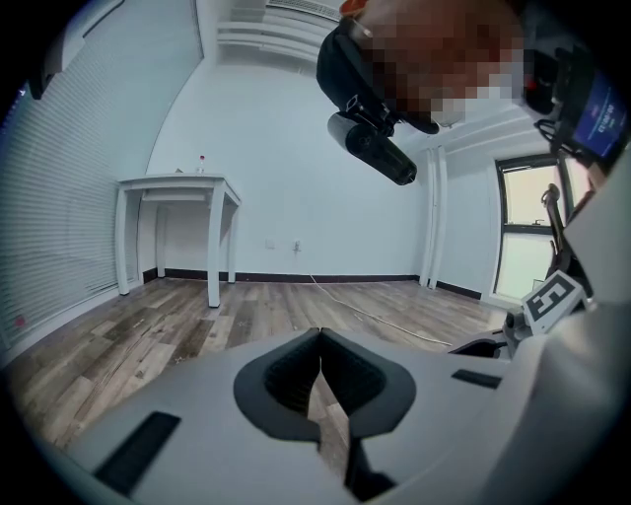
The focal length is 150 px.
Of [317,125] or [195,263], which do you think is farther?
[317,125]

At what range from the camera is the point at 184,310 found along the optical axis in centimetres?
64.4

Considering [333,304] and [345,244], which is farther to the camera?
[345,244]

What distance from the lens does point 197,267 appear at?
1.167m

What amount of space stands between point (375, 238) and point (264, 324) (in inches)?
59.06

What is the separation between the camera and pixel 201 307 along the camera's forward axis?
72.7 cm

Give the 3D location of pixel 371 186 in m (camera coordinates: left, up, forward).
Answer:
(-0.623, 0.789, 1.625)

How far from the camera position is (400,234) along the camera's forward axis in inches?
72.59

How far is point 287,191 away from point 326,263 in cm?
83.2

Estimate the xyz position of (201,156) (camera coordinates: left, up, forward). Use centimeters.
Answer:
(84.8, 70.6, 80.3)

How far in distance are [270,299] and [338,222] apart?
102.0 centimetres

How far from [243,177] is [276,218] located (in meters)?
0.504

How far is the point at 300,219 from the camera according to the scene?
4.686ft

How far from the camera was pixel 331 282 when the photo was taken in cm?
160.9

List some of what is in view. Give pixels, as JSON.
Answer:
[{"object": "window", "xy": [520, 232]}]

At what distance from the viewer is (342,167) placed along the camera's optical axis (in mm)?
1489

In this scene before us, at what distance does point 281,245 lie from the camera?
4.609 ft

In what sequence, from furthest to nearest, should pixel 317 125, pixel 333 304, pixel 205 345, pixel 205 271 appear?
1. pixel 317 125
2. pixel 205 271
3. pixel 333 304
4. pixel 205 345
